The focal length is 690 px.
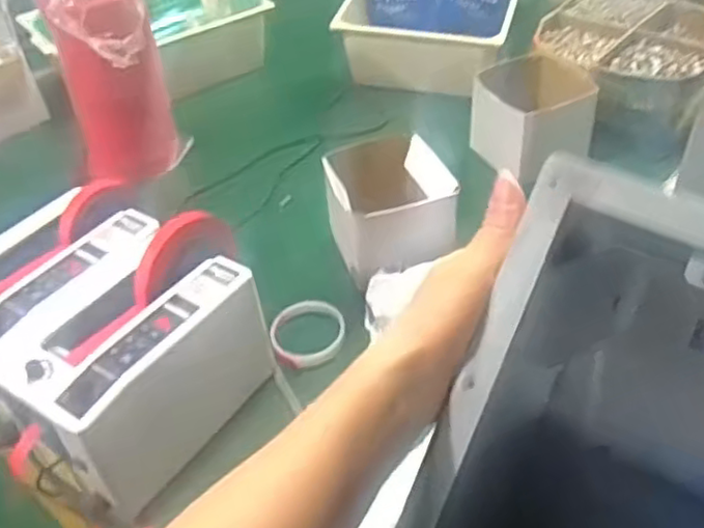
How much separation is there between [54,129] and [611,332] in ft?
2.965

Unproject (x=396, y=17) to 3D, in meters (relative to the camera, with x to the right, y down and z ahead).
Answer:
(0.081, -0.444, 1.220)

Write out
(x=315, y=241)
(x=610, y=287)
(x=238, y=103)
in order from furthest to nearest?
(x=238, y=103), (x=315, y=241), (x=610, y=287)

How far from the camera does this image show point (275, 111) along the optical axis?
1.037 metres

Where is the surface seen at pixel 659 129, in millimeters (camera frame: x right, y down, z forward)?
(432, -189, 932)

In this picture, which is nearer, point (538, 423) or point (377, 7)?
point (538, 423)

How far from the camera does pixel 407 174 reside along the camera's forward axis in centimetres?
83.9

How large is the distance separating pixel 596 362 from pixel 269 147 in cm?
63.8

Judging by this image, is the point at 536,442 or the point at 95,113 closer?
the point at 536,442

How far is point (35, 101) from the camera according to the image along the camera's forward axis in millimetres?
1146

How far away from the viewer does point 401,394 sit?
289 millimetres

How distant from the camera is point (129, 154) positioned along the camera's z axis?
3.180 feet

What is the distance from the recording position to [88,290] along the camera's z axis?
674 millimetres

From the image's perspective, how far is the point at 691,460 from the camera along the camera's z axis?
53.8cm

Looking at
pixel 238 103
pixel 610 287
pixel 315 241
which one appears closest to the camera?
pixel 610 287

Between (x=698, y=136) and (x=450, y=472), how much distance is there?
435mm

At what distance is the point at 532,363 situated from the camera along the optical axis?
57.4cm

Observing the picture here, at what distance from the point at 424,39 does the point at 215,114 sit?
343mm

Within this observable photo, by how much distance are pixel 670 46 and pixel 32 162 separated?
96.9cm

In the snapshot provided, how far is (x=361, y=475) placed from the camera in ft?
0.925

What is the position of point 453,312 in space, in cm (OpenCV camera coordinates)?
(4.4, 2.1, 29.3)

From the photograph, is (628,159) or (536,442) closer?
(536,442)

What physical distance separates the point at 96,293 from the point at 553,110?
0.590m
